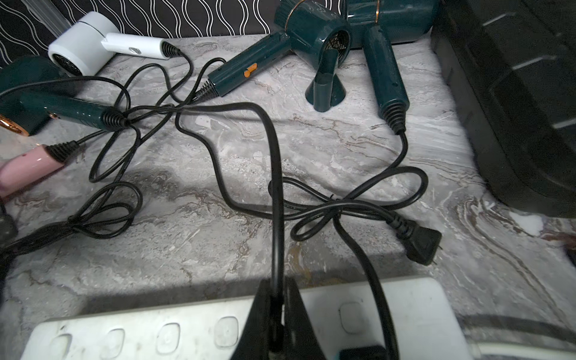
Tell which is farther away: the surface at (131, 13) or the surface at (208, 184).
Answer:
the surface at (131, 13)
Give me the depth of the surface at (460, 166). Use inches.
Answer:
7.9 in
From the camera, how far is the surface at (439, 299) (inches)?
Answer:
5.0 in
